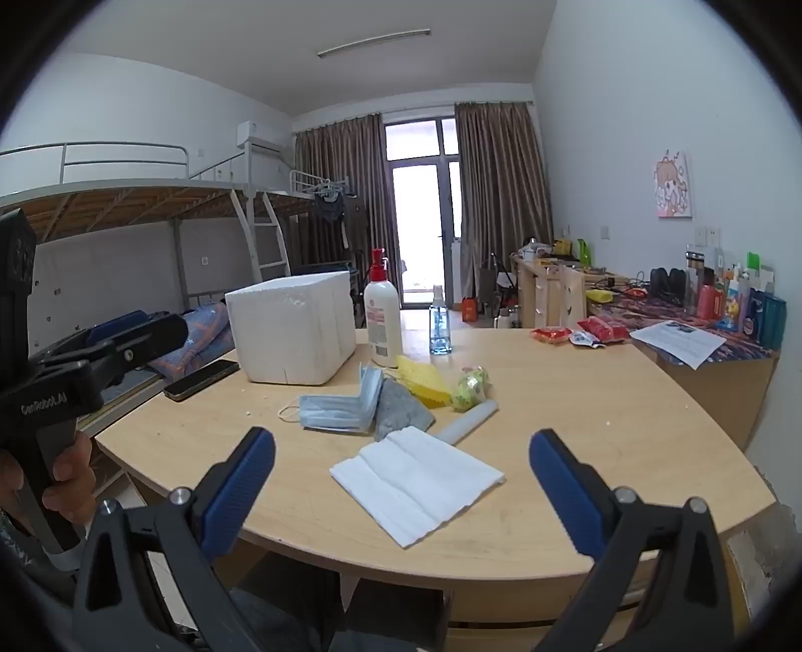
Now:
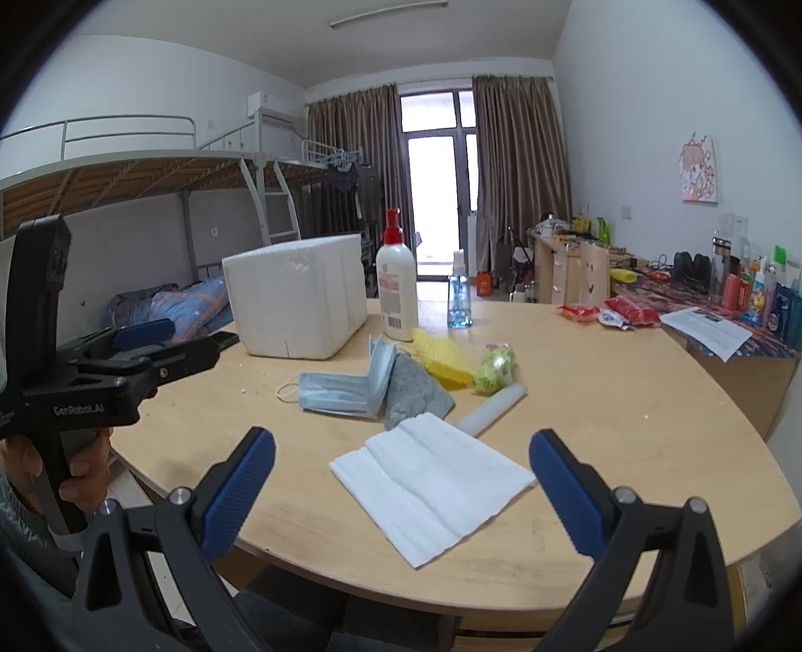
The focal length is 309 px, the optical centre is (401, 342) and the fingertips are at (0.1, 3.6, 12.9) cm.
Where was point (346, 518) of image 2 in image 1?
[344, 512]
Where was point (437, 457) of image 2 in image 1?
[420, 461]
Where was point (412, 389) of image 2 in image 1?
[397, 408]
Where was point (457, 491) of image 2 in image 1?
[437, 487]
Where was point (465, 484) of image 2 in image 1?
[444, 481]
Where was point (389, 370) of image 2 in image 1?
[378, 392]
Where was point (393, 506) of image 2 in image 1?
[383, 500]
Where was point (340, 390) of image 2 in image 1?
[336, 410]
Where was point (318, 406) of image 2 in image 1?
[317, 425]
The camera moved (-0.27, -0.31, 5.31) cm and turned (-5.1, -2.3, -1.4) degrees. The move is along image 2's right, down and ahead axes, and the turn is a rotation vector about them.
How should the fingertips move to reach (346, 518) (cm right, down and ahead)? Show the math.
In image 1: (344, 512)
Lens distortion: noticeable, but triangulation still works here
Corrected for the turn = (344, 512) rotated by (5.1, 2.3, 1.4) degrees = (355, 476)
Disparity in y = 476 - 518 = -42 px
Pixels from centre = 476 - 342 = 134 px
Depth = (focal length · move down - pixels from centre · move ahead) / disparity = (309 · (-0.31) - 134 · 5.31) / (-42) = (-95.79 - 711.54) / (-42) = -807.33 / (-42) = 19.2 cm
Right of the camera ≈ -3.9 cm
Down from the camera ≈ 12.6 cm
Offset = (right, down, depth) - fingertips = (-3.9, 12.6, 19.2) - (0.1, 3.6, 12.9) = (-4.0, 9.0, 6.3) cm
Between the fingers? no
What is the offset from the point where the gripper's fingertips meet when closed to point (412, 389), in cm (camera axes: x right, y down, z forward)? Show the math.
In image 1: (397, 408)
Lens distortion: small
Corrected for the turn = (397, 408) rotated by (5.1, 2.3, 1.4) degrees = (408, 380)
Disparity in y = 380 - 389 = -9 px, too small to triangulate
Depth ≈ 31.7 cm
Right of the camera ≈ 1.1 cm
Down from the camera ≈ 5.0 cm
Offset = (right, down, depth) - fingertips = (1.1, 5.0, 31.7) - (0.1, 3.6, 12.9) = (1.0, 1.4, 18.8) cm
Between the fingers? no
